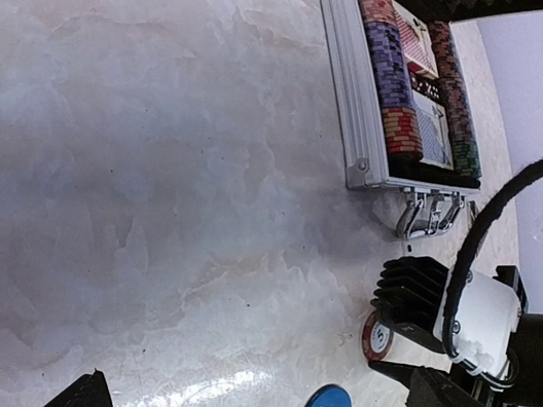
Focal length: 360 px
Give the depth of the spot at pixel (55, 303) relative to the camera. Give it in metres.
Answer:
0.123 meters
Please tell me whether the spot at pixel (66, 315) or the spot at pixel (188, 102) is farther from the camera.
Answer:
the spot at pixel (188, 102)
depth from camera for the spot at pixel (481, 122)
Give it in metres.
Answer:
0.502 meters
